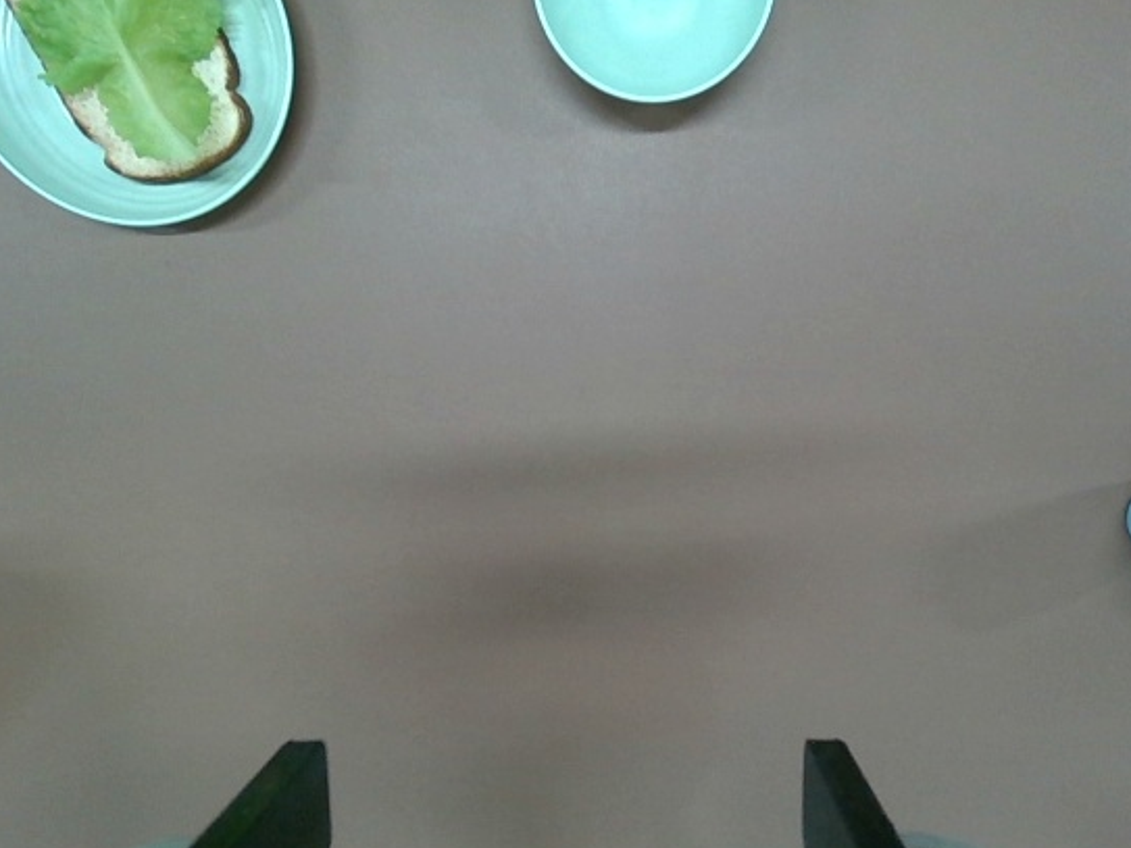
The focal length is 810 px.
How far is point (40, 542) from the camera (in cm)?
55.3
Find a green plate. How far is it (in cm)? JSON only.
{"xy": [17, 115], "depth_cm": 48.1}
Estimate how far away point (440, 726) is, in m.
0.594
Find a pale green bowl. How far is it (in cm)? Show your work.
Pixel: (650, 21)
Opposite edges: (542, 22), (765, 22)
Span in pixels = 765 − 542 = 223 px
Real span ≈ 12.6 cm
Depth = focal length × real span / span in pixels = 810 × 12.6 / 223 = 45.8 cm
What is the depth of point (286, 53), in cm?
47.2
